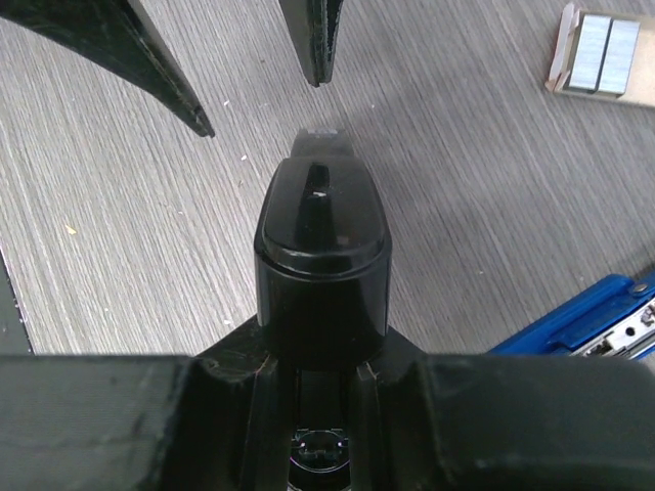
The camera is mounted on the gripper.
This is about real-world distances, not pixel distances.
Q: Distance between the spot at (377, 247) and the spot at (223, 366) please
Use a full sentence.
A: The 3D distance between the spot at (377, 247) and the spot at (223, 366) comes to 4 cm.
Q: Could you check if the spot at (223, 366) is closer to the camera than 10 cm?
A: Yes
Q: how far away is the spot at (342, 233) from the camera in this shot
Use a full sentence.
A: The z-distance from the camera to the spot at (342, 233) is 8 cm.
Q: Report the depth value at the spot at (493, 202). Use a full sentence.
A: The camera sees the spot at (493, 202) at a depth of 21 cm.
